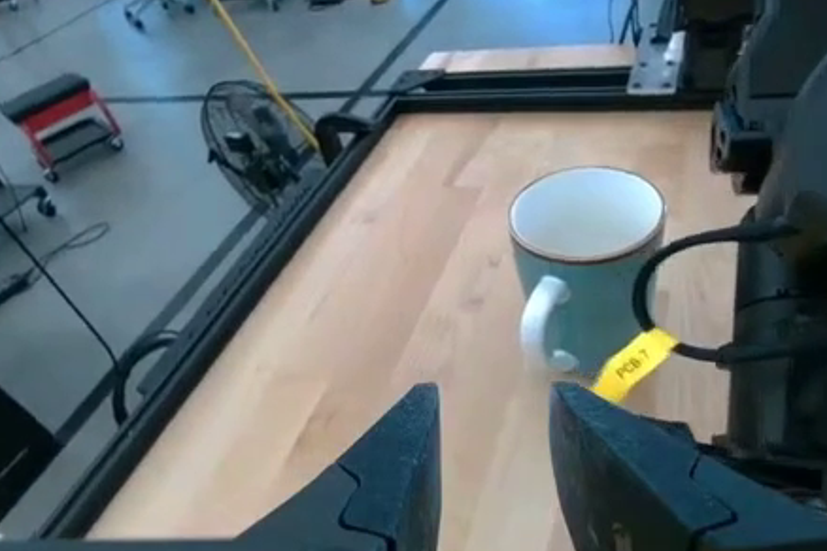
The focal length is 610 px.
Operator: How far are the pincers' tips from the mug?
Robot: 28.2 cm
